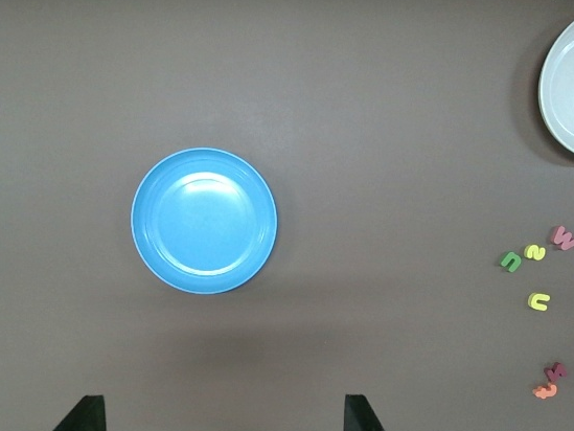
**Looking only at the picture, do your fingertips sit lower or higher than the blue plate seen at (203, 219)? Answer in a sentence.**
In the picture, the fingertips appear lower than the blue plate seen at (203, 219).

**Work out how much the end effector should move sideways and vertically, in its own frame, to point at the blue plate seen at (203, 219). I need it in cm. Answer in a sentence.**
The in-plane displacement from the gripper axis to the blue plate seen at (203, 219) amounts to 5.8cm to the left and 7.0cm up.

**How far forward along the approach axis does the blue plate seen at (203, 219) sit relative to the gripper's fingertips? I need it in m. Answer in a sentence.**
Moving straight along its axis, the tool tip reaches the level of the blue plate seen at (203, 219) after 0.405m.

